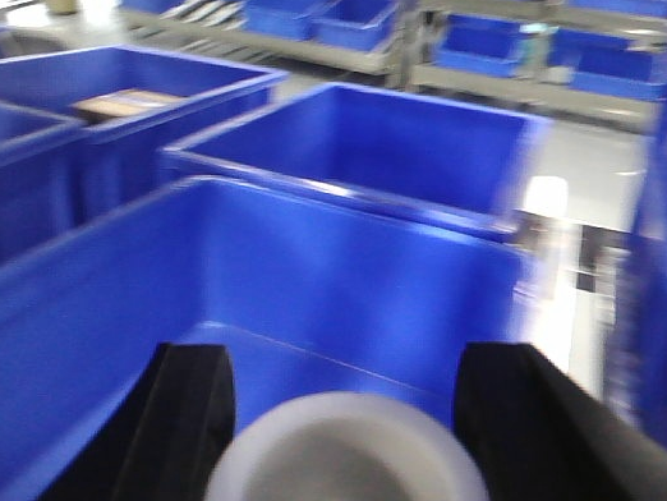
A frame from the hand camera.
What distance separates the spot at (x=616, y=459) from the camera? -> 0.082 meters
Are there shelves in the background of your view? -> Yes, there are.
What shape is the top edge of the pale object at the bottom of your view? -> Rounded, like an arc.
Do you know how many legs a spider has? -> Eight legs.
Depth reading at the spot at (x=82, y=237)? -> 0.457 meters
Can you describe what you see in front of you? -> I see a pale rounded object between two dark gripper fingers, with large open blue bins beyond it and racks of smaller blue bins in the background.
